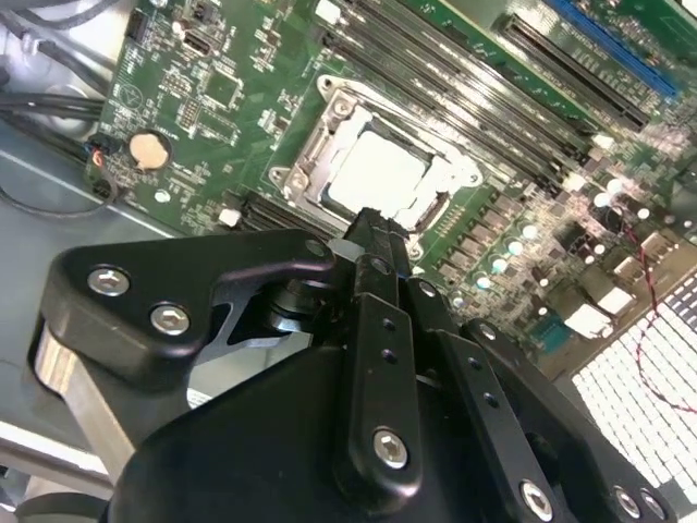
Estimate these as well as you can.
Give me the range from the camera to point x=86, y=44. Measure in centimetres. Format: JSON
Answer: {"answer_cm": 22.5}
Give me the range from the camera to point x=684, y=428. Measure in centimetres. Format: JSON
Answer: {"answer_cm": 19.3}
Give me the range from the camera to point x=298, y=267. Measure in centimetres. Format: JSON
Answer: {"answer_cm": 10.1}
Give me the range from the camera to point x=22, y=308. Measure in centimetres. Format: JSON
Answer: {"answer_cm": 17.1}
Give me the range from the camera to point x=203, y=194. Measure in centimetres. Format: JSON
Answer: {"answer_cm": 24.9}
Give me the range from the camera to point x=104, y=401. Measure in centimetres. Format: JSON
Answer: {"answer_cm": 6.4}
